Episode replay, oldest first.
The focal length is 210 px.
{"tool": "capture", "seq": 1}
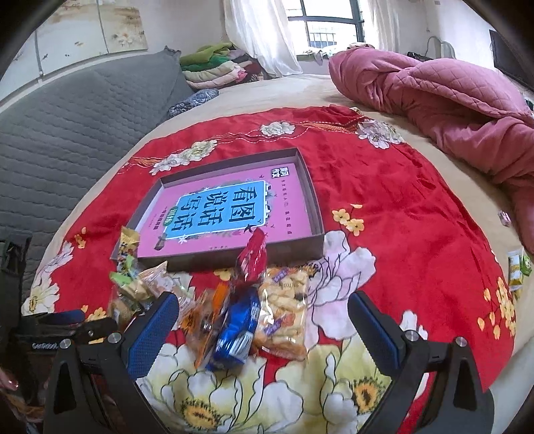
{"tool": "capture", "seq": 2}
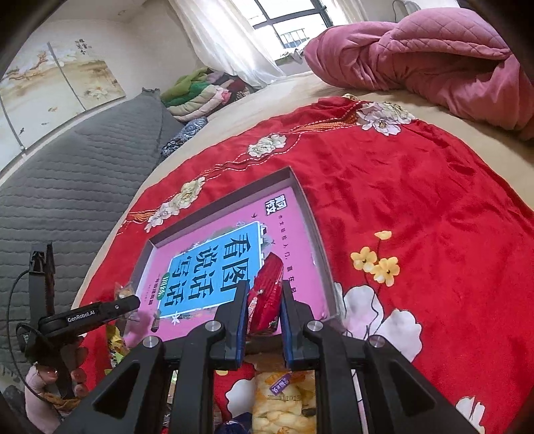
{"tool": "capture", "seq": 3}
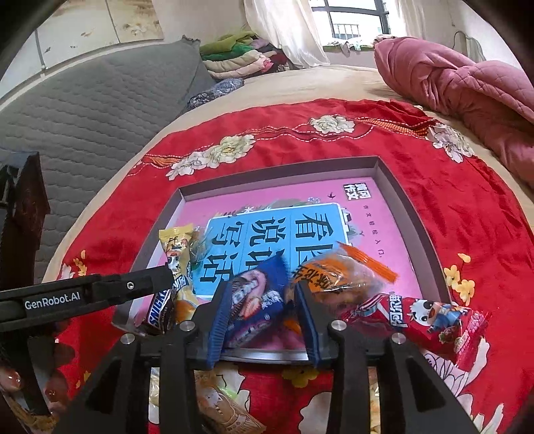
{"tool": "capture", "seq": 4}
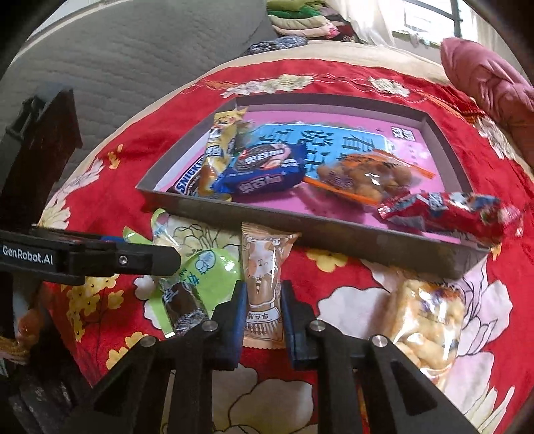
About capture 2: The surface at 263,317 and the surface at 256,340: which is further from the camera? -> The surface at 256,340.
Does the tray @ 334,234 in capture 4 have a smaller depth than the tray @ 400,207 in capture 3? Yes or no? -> Yes.
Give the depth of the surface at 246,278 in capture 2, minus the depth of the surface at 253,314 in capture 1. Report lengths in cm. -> 7.4 cm.
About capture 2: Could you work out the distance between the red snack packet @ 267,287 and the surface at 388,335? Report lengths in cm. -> 9.7 cm.
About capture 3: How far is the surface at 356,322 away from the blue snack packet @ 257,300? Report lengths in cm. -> 7.1 cm.
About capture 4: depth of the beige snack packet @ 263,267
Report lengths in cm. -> 11.0 cm.
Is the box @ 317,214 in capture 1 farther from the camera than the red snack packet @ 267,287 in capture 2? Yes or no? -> Yes.
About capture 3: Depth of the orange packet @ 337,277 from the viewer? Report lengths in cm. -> 13.0 cm.
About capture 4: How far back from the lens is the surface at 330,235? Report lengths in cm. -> 11.8 cm.
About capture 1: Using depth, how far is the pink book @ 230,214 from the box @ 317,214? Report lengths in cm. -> 13.0 cm.
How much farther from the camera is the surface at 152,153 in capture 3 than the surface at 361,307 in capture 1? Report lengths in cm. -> 42.4 cm.
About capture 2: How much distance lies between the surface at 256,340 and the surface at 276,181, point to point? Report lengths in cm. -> 22.4 cm.
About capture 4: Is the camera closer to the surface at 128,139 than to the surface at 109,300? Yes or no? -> No.
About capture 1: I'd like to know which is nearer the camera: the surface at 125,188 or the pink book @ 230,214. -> The pink book @ 230,214.
